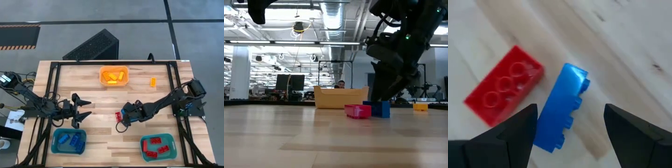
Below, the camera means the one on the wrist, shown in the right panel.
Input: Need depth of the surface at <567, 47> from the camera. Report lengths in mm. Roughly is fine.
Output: About 150 millimeters.
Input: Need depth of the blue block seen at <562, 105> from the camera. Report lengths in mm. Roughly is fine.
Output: About 108 millimeters.
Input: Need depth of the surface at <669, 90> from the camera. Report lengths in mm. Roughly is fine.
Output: About 141 millimeters.
